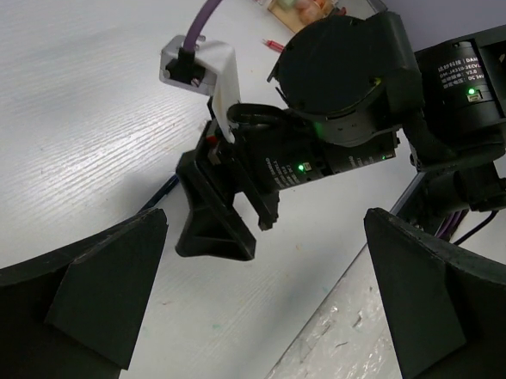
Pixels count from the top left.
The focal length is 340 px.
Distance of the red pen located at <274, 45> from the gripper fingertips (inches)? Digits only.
16.1
